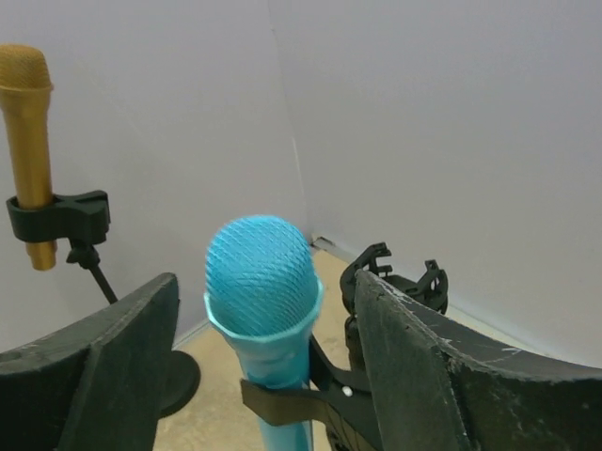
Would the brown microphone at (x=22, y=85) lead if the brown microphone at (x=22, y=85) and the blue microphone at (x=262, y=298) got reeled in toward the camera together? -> no
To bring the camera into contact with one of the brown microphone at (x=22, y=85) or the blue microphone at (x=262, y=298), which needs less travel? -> the blue microphone
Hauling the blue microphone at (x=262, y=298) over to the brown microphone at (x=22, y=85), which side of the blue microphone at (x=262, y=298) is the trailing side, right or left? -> right
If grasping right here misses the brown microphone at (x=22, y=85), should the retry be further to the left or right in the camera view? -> left
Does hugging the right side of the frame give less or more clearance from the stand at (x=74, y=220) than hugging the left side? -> more
